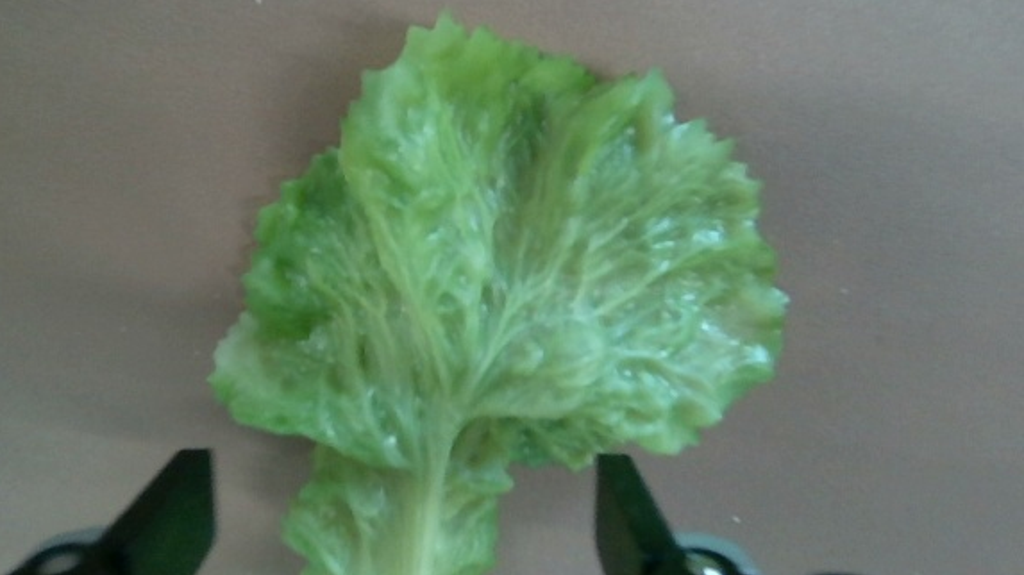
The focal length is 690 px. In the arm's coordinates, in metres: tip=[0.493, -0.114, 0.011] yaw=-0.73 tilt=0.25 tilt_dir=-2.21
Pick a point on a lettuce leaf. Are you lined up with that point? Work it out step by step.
Lettuce leaf: pixel (520, 270)
Where the gripper would land: (411, 472)
Offset right in the picture ≈ 0.024 m
Offset up in the picture ≈ 0.054 m
Picture right, in the arm's axes = (cos(yaw), sin(yaw)) = (cos(-0.73), sin(-0.73)) = (0.745, -0.667)
Picture up, in the arm's axes = (-sin(yaw), cos(yaw)) = (0.667, 0.745)
Move = offset right × picture right + offset up × picture up = 0.024 × (0.745, -0.667) + 0.054 × (0.667, 0.745) = (0.054, 0.024) m
Target = tip + move = (0.493, -0.114) + (0.054, 0.024) = (0.547, -0.090) m
Distance to move = √(0.054² + 0.024²) = 0.059 m
Lined up (within 0.02 m)? 0.059 ≥ 0.02, so no
